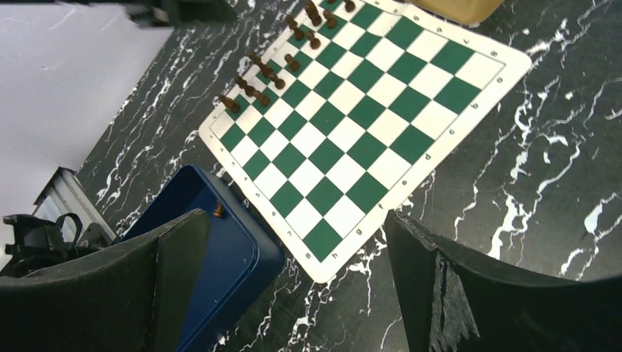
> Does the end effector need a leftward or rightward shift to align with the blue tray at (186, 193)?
Left.
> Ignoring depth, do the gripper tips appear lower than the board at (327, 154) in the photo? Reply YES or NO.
YES.
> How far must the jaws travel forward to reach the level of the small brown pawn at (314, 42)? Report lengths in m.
0.370 meters or so.
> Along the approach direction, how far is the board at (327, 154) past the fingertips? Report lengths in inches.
The board at (327, 154) is 7.8 inches ahead.
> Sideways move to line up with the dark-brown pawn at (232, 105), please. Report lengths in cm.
10.9 centimeters to the left or so.
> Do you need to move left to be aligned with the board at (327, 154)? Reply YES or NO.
NO
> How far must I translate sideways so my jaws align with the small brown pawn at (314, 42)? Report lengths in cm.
It's 1.7 centimeters to the right.
